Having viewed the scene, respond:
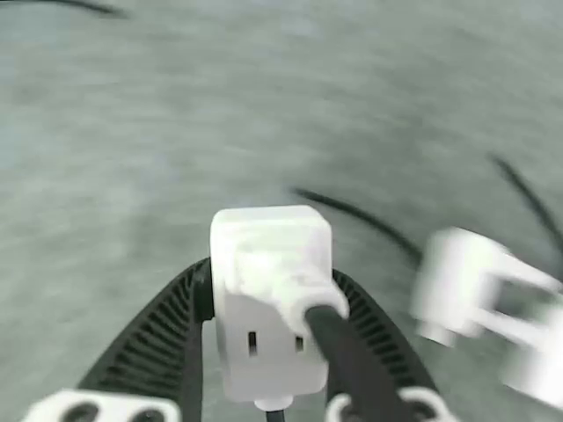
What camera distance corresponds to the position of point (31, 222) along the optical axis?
0.217 meters

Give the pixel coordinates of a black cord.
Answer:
[339,347]

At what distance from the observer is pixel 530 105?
0.767 ft

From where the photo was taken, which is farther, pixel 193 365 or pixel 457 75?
pixel 457 75

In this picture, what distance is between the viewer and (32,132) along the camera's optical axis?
0.225m

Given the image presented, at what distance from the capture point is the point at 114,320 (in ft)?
0.694

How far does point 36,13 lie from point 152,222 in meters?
0.144

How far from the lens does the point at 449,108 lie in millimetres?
232

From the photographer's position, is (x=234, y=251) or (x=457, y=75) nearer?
(x=234, y=251)

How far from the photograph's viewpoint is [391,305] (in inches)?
8.53

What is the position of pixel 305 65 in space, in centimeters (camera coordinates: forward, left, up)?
(23.4, -1.6, 8.3)

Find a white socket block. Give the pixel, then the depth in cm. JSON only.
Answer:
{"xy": [269, 264], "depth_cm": 10.5}

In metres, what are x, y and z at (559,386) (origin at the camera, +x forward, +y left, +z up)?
(0.190, -0.135, -0.086)

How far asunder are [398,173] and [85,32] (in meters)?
0.199

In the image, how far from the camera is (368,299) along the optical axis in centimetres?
10.8

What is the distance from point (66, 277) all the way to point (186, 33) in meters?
0.153

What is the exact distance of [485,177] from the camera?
22.7 centimetres

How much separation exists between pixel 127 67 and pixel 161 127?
42 millimetres

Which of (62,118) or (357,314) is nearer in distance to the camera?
(357,314)
